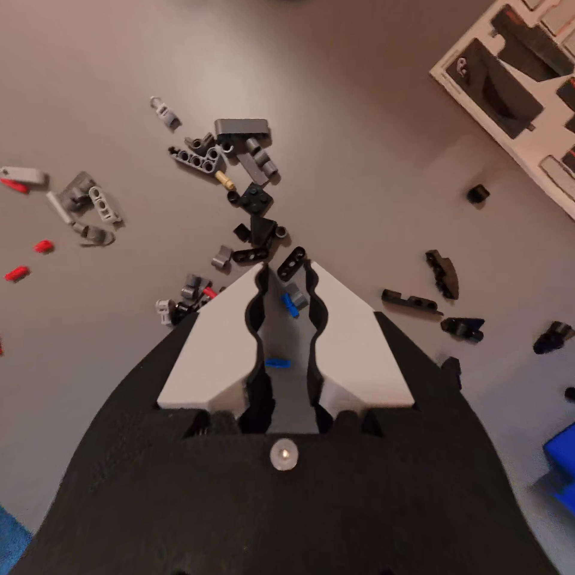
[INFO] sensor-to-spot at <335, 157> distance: 147 millimetres
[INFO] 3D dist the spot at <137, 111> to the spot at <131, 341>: 150 millimetres
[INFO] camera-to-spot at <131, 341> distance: 168 millimetres
